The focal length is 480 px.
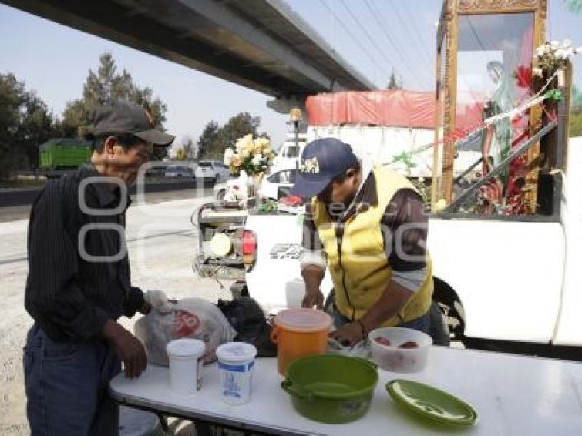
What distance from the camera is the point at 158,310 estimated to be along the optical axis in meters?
2.06

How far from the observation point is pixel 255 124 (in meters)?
61.5

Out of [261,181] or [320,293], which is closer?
[320,293]

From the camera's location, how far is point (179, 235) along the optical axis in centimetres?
1115

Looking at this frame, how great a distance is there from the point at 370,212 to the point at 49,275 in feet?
4.36

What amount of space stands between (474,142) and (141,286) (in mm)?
4742

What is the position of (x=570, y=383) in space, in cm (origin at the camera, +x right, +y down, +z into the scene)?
(113, 67, 192)

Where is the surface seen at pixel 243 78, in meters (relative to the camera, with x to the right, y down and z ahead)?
(-3.41, -9.98, 34.19)

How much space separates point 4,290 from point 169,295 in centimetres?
221

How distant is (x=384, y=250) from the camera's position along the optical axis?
7.21 ft

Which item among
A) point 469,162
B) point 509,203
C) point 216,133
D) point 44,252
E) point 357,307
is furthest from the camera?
point 216,133

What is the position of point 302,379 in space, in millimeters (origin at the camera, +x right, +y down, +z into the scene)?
(43, 593, 1758)

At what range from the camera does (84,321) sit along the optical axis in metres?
1.71

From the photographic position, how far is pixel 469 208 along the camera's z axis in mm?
4222

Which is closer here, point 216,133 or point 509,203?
point 509,203

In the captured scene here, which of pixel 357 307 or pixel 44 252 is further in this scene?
pixel 357 307

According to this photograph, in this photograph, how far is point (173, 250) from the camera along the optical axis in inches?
362

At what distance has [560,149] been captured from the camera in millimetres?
3464

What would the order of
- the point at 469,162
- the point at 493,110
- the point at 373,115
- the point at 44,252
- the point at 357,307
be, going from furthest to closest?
the point at 373,115, the point at 469,162, the point at 493,110, the point at 357,307, the point at 44,252

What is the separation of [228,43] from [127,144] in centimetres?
2412

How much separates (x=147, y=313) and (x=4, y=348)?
317cm

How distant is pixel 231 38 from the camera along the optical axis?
23032mm

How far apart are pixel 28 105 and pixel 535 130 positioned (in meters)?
39.5
